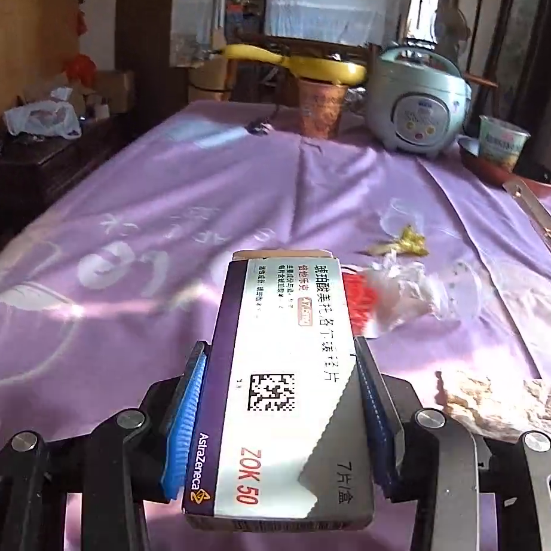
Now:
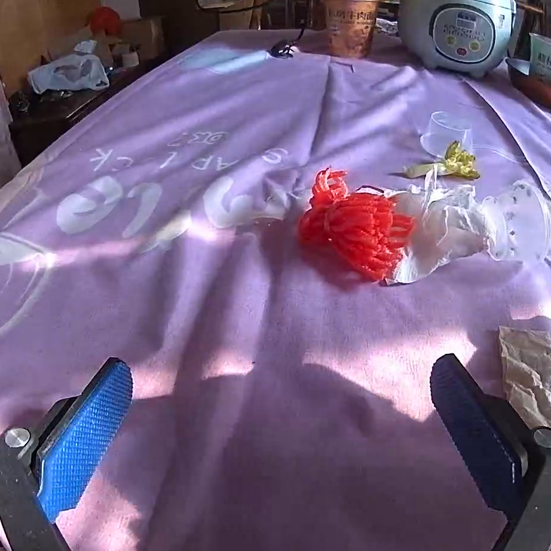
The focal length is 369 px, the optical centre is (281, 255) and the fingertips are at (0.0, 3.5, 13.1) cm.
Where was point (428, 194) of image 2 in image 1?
[387, 271]
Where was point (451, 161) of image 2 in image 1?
[405, 241]
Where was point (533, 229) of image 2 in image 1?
[469, 295]
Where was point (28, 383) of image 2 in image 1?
[73, 417]
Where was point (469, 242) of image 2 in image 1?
[418, 307]
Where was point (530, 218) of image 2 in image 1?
[468, 287]
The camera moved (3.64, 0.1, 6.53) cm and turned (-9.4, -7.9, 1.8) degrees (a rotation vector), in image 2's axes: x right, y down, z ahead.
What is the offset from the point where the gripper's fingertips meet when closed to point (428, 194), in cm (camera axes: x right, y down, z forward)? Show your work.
In image 1: (387, 271)
Lens distortion: too large to triangulate
Depth by eye ≈ 22.0 cm
Right of the camera ≈ 9.3 cm
Down from the camera ≈ -3.9 cm
Offset = (right, down, depth) − fingertips = (9.3, -3.9, 22.0) − (0.0, 3.5, 13.1) = (9.3, -7.4, 8.9) cm
Would the fingertips close on that exact spot? no
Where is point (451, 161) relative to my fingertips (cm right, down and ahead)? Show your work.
In image 1: (405, 241)
Lens distortion: too large to triangulate
Depth by eye ≈ 28.4 cm
Right of the camera ≈ 14.5 cm
Down from the camera ≈ -8.0 cm
Offset = (right, down, depth) − fingertips = (14.5, -8.0, 28.4) − (0.0, 3.5, 13.1) = (14.5, -11.5, 15.3) cm
Would the fingertips close on that exact spot? no
